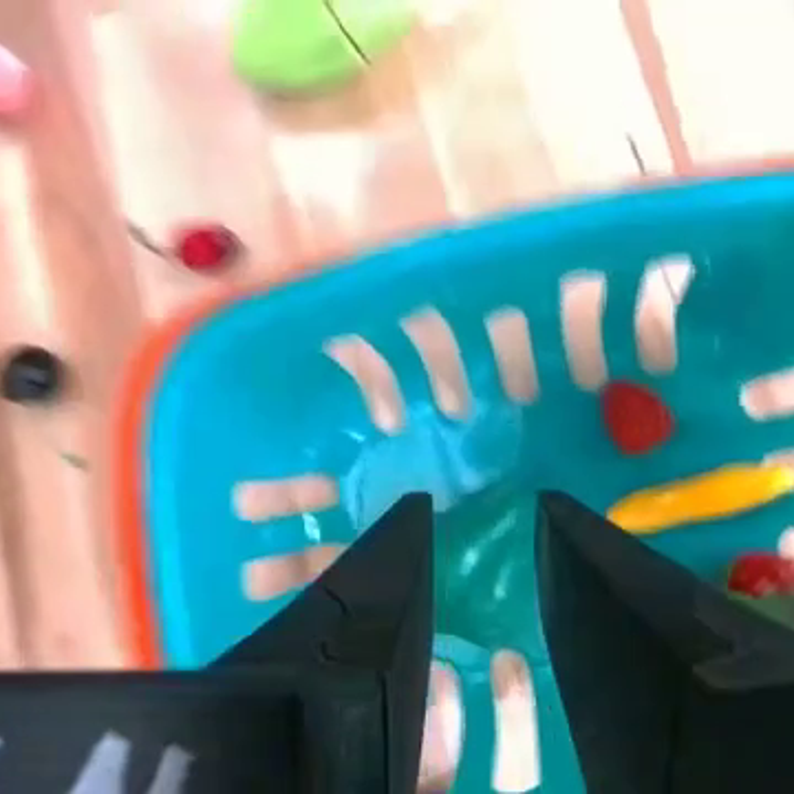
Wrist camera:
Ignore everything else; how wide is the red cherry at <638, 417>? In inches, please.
It measures about 0.9 inches.
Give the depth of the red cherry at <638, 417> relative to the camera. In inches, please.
Looks like 10.1 inches.
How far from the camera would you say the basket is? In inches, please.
The depth is 8.8 inches.
